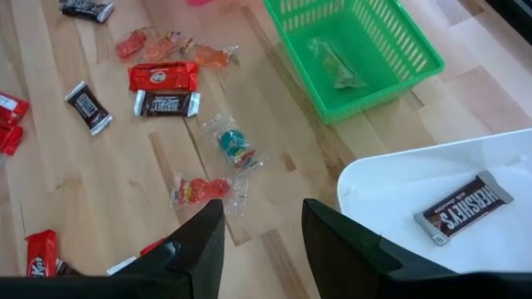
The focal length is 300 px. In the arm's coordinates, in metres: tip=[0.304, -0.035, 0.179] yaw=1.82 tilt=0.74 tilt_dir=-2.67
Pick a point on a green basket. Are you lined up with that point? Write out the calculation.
Green basket: at (365, 41)
Spot straight below the gripper: (294, 254)
Offset right in the image ≈ 0.091 m
Offset up in the image ≈ 0.223 m
Image right, in the arm's axes = (cos(yaw), sin(yaw)) = (cos(1.82), sin(1.82)) = (-0.247, 0.969)
Image up, in the arm's axes = (-sin(yaw), cos(yaw)) = (-0.969, -0.247)
Move = offset right × image right + offset up × image up = 0.091 × (-0.247, 0.969) + 0.223 × (-0.969, -0.247) = (-0.239, 0.033) m
New position = tip + move = (0.304, -0.035) + (-0.239, 0.033) = (0.065, -0.002) m
Distance to move = √((-0.239)² + 0.033²) = 0.241 m
Lined up (within 0.02 m)? 0.241 ≥ 0.02, so no
